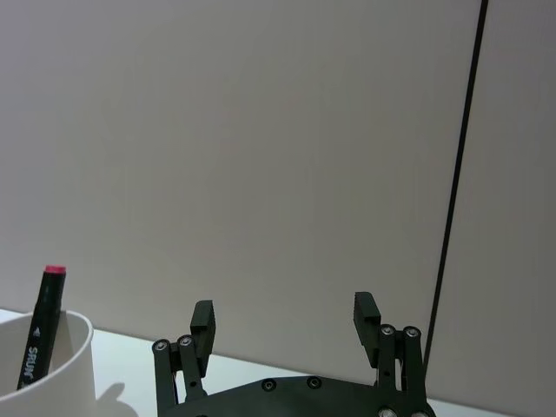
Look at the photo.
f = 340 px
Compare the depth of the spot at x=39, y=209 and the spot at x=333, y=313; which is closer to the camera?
the spot at x=333, y=313
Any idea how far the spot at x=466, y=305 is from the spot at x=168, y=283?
approx. 281 millimeters
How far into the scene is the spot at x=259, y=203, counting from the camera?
approx. 299 millimeters
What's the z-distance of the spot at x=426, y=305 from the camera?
approx. 286 millimeters
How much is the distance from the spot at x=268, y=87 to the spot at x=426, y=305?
approx. 220 millimeters
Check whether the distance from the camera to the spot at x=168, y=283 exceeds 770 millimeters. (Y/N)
N
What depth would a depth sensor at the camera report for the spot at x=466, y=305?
approx. 276 millimeters
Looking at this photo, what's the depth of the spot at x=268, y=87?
approx. 264 millimeters
